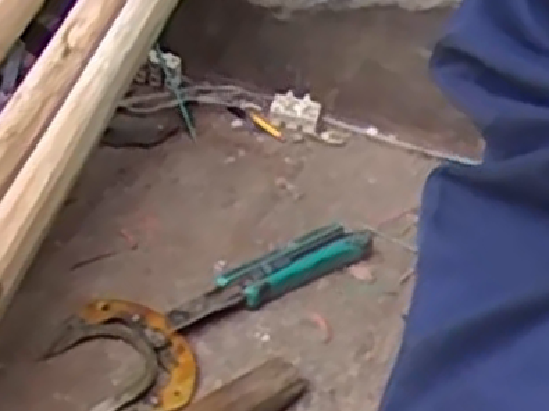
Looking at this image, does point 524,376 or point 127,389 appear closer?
point 524,376

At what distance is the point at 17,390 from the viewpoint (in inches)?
23.79

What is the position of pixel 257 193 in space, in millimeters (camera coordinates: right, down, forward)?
(-14, -10, 802)

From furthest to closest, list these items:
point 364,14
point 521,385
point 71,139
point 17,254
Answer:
point 364,14 → point 71,139 → point 17,254 → point 521,385

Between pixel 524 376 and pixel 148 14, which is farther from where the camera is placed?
pixel 148 14

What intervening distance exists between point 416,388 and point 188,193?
49.3 cm

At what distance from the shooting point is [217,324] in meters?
0.666

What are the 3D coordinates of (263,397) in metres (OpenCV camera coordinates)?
(-0.007, 0.120, 0.596)

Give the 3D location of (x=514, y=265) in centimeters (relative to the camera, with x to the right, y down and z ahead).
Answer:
(7.9, 2.0, 32.1)

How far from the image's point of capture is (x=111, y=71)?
0.677 meters

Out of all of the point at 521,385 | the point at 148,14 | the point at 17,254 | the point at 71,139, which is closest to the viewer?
the point at 521,385

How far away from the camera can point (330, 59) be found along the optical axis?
87.2cm

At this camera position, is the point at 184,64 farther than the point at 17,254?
Yes

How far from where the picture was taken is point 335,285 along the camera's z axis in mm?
724

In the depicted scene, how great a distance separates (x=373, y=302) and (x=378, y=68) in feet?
0.802

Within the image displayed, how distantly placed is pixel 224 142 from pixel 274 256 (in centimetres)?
17.9

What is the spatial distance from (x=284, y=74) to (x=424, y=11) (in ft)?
0.487

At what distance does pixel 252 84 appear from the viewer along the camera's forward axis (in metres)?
0.915

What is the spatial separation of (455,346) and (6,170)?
413 millimetres

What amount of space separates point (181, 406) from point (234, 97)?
0.379m

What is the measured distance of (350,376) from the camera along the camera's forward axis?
648 millimetres

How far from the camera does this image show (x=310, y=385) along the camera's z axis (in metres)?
0.633

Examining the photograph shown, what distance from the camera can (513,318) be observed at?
31.2cm
